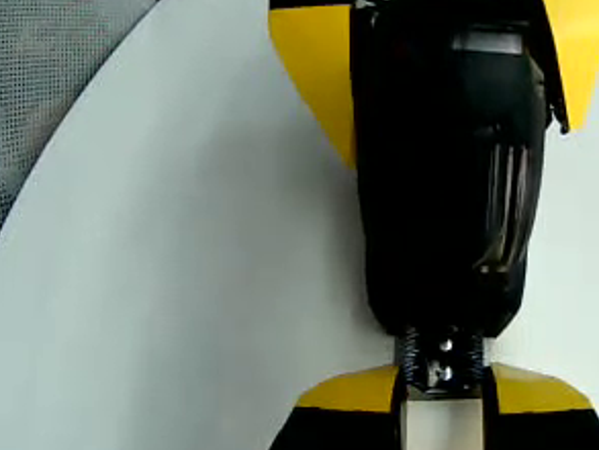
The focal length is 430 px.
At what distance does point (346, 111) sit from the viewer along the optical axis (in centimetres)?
11.0

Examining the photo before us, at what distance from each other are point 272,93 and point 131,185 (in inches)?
3.39

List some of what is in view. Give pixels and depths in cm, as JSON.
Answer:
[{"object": "black hard-plastic tape measure case", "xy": [454, 164], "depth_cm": 9.2}]

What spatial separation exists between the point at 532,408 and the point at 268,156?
0.15 m

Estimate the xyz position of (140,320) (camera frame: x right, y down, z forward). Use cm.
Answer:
(-6.5, 3.8, 16.2)

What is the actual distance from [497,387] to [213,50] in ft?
0.81

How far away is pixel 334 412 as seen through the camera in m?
0.09

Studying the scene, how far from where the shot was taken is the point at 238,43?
255 mm

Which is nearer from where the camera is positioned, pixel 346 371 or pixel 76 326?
pixel 346 371

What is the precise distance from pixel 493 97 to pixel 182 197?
144 mm

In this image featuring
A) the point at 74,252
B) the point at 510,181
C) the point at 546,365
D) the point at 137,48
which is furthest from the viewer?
the point at 137,48

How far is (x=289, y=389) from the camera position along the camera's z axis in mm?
134

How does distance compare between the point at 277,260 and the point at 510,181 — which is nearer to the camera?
the point at 510,181

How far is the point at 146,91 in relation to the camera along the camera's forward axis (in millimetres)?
250

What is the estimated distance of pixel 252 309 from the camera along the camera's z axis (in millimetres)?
153

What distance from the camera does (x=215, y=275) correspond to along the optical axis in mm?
165

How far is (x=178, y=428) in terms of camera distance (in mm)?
135

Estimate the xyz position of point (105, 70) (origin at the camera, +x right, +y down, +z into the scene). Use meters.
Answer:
(-0.149, -0.102, 0.282)
